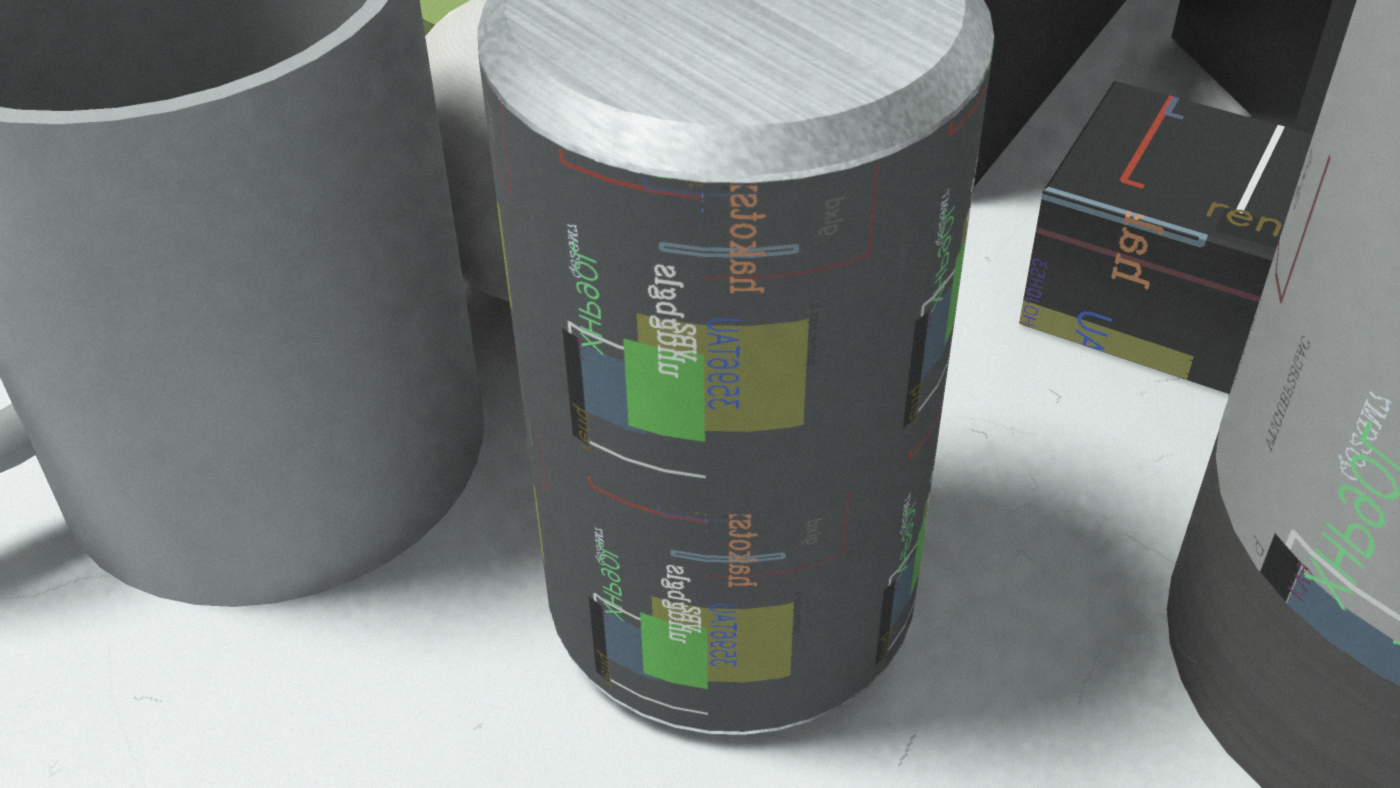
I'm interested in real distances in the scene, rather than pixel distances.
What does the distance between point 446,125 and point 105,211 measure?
0.291 feet

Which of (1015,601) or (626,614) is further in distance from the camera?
(1015,601)

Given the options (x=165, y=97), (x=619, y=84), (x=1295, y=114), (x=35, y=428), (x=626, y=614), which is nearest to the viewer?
(x=619, y=84)

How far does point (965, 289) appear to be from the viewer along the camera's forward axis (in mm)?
341

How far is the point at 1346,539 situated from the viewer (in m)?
0.213

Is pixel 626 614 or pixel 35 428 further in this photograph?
pixel 35 428

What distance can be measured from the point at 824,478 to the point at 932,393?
22 mm

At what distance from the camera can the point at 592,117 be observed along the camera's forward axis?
18.0 cm

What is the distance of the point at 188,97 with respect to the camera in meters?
0.212

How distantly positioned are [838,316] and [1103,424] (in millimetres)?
134

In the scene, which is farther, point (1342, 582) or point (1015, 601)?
point (1015, 601)

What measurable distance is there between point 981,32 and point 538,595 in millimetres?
137

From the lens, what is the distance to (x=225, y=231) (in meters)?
0.225

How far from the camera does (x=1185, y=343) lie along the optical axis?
0.314 m

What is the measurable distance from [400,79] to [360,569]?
0.094 m

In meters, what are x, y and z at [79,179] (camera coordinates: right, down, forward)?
(-0.085, -0.030, 0.214)

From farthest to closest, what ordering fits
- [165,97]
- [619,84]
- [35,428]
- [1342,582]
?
[165,97]
[35,428]
[1342,582]
[619,84]

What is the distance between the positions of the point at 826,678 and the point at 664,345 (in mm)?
80

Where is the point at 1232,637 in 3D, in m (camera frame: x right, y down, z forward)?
(0.084, 0.039, 0.246)

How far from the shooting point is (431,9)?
13.99 inches

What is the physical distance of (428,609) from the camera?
0.280 m

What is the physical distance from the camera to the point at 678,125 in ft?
0.580

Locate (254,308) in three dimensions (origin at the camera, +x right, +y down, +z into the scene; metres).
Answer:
(-0.068, -0.013, 0.236)
